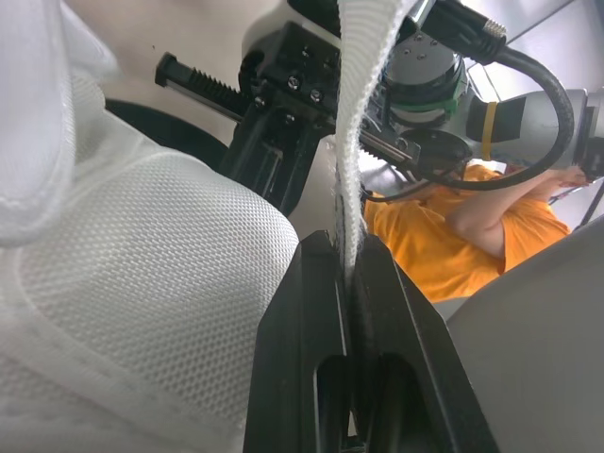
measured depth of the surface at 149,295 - 80mm
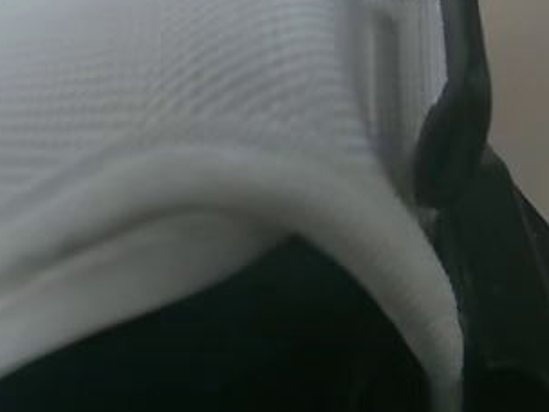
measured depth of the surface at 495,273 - 59mm
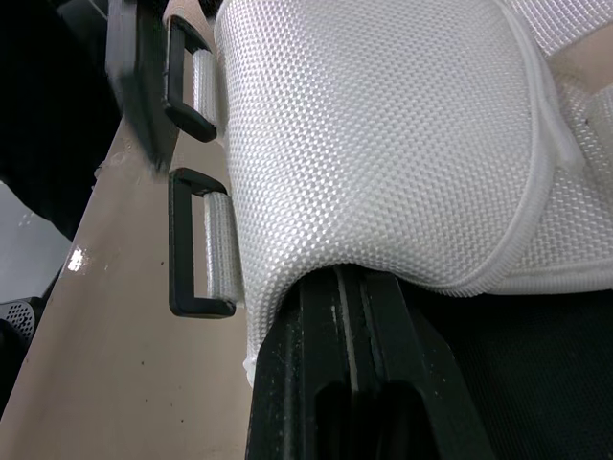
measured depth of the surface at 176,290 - 96mm
